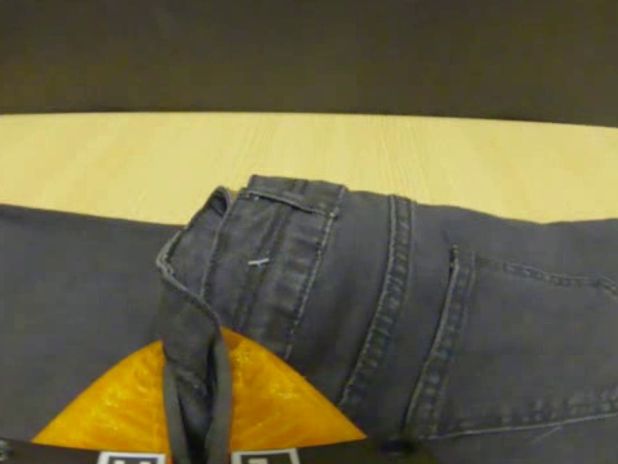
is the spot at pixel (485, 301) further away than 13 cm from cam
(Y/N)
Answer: Y.
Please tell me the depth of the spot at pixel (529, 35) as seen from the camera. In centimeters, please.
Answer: 34 cm.
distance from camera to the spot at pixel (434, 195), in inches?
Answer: 13 in.
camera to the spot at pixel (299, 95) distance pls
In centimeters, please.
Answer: 42 cm.
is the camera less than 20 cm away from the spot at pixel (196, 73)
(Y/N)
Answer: N.
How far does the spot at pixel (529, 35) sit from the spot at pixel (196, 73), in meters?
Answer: 0.36 m.
